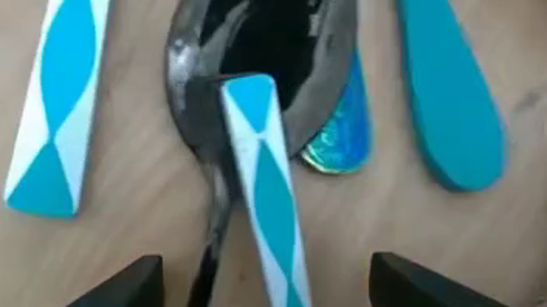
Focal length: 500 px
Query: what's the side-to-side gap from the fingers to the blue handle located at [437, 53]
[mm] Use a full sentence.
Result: The horizontal offset in the image from the tool tip to the blue handle located at [437, 53] is 41 mm right.
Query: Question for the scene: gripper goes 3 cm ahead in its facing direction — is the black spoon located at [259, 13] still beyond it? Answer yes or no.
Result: no
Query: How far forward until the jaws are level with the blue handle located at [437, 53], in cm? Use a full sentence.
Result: Moving straight along its axis, the tool tip reaches the level of the blue handle located at [437, 53] after 2.2 cm.
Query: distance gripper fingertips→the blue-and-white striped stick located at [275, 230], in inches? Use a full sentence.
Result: The blue-and-white striped stick located at [275, 230] lies roughly 0.5 in from the fingertips.
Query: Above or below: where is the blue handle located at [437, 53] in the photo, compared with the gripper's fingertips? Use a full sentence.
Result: In the photo, the blue handle located at [437, 53] is above the gripper's fingertips.
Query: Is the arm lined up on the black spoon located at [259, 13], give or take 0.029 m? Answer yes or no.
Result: no
